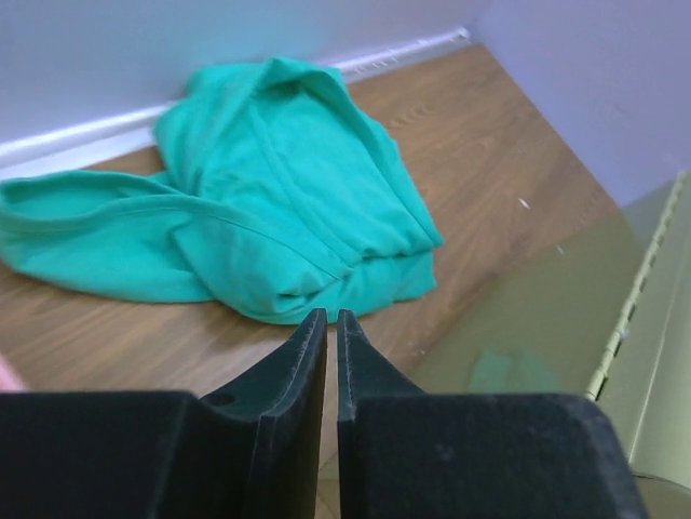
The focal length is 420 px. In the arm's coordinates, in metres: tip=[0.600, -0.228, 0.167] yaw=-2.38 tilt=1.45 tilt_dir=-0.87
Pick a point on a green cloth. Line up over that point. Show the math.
Green cloth: at (284, 210)
Going straight down, the gripper lands at: (234, 401)
Offset right in the image ≈ 0.003 m
Offset up in the image ≈ 0.108 m
Image right, in the arm's axes = (cos(yaw), sin(yaw)) = (cos(-2.38), sin(-2.38)) = (-0.724, -0.690)
Image up, in the arm's axes = (-sin(yaw), cos(yaw)) = (0.690, -0.724)
Move = offset right × image right + offset up × image up = 0.003 × (-0.724, -0.690) + 0.108 × (0.690, -0.724) = (0.072, -0.080) m
New position = tip + move = (0.600, -0.228) + (0.072, -0.080) = (0.672, -0.308) m
Length of the move = √(0.072² + (-0.080)²) = 0.108 m
Lined up already (within 0.02 m)? 0.108 ≥ 0.02, so no
